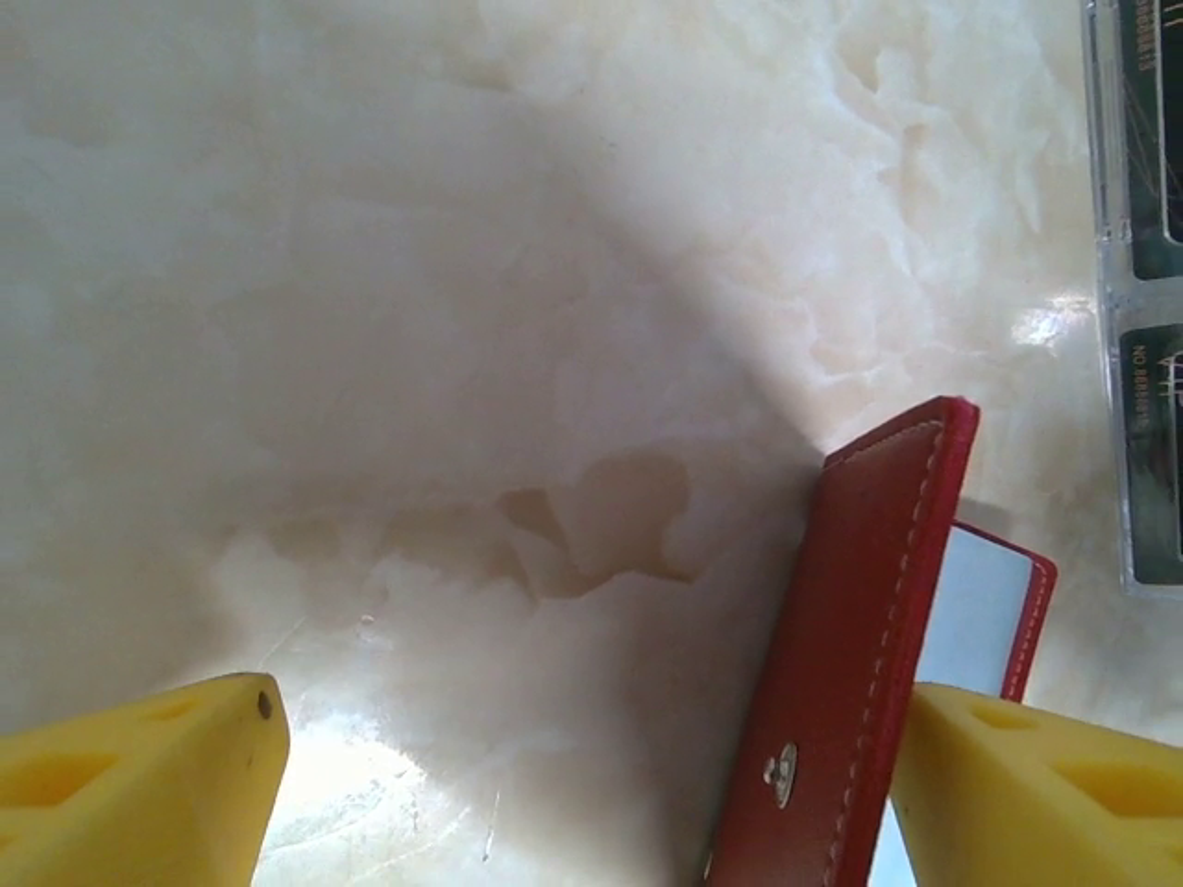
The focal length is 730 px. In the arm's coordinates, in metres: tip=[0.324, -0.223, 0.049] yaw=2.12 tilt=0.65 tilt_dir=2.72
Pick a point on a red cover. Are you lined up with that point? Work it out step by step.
Red cover: pixel (851, 631)
Spot straight below the gripper: (475, 631)
Error right in the picture ≈ 0.039 m
Error up in the picture ≈ 0.007 m
Picture right, in the arm's axes = (cos(yaw), sin(yaw)) = (cos(2.12), sin(2.12)) = (-0.522, 0.853)
Picture up, in the arm's axes = (-sin(yaw), cos(yaw)) = (-0.853, -0.522)
Move = error right × picture right + error up × picture up = 0.039 × (-0.522, 0.853) + 0.007 × (-0.853, -0.522) = (-0.026, 0.030) m
Target = tip + move = (0.324, -0.223) + (-0.026, 0.030) = (0.298, -0.193) m
Length of the move = √((-0.026)² + 0.030²) = 0.040 m
Lined up (within 0.02 m)? 0.040 ≥ 0.02, so no
